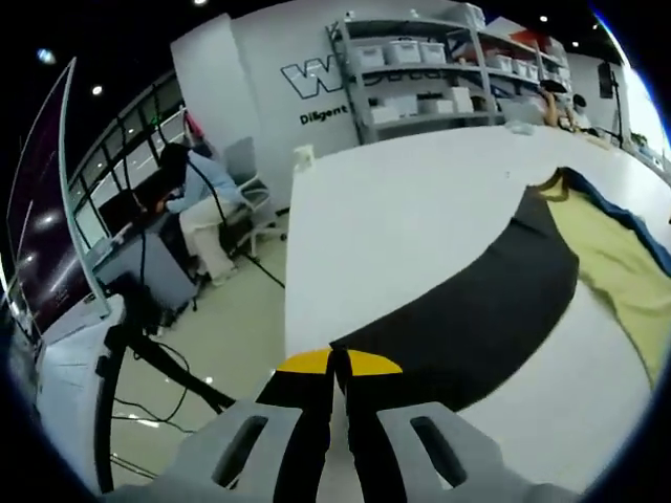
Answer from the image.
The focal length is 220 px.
Has the surface at <456, 108> got more than 1 m of space between it and the camera? True or false?
True
What's the depth of the surface at <373, 135> in this frame (meters)?
1.79 m
As seen in the photo, which lies farther from the camera: the surface at <184, 292> or the surface at <330, 143>?
The surface at <330, 143>
How far is the surface at <456, 108> located from the surface at <172, 196> (meters)?
2.84 m
Which object lies further away from the lens, the surface at <299, 135> or the surface at <204, 210>?
The surface at <299, 135>
So how far away from us is the surface at <172, 196> in this picture (meters)?
1.38 m
